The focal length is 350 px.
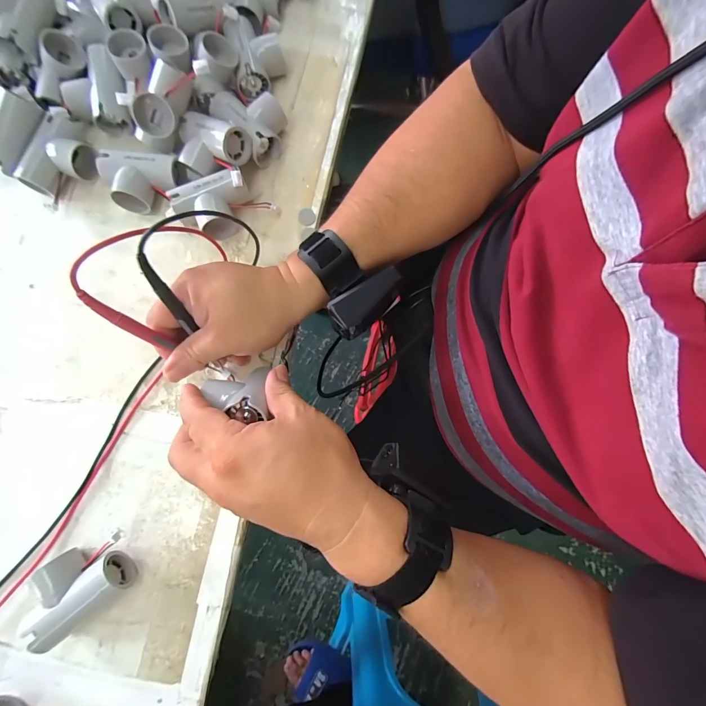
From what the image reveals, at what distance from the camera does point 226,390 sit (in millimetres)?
276

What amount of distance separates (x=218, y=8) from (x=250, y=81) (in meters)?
0.072

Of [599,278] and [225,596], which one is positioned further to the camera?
[225,596]

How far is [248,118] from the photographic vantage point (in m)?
0.350

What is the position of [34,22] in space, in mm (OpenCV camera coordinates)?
(-318, -330, 348)

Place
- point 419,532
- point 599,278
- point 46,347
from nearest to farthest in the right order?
point 599,278, point 419,532, point 46,347

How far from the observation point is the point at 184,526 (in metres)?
0.313

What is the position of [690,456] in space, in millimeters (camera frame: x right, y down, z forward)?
(154, 47, 159)

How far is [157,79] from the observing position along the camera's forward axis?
1.065ft

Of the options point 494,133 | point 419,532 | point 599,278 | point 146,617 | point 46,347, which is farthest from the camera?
point 46,347

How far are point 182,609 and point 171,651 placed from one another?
32 millimetres

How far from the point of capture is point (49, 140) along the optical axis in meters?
0.343

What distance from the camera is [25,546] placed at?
0.306 metres

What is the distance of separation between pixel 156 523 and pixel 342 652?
0.763 m

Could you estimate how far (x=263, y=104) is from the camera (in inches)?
13.99

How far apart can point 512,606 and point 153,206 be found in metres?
0.456

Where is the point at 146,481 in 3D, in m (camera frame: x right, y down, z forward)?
(-0.187, 0.116, 0.317)

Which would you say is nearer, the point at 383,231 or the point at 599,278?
the point at 599,278

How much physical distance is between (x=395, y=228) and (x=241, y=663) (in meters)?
1.218

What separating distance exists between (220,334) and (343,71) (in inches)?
13.78

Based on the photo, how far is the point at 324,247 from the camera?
280 millimetres

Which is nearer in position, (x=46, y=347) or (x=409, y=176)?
(x=409, y=176)

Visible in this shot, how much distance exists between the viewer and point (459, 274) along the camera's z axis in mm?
314
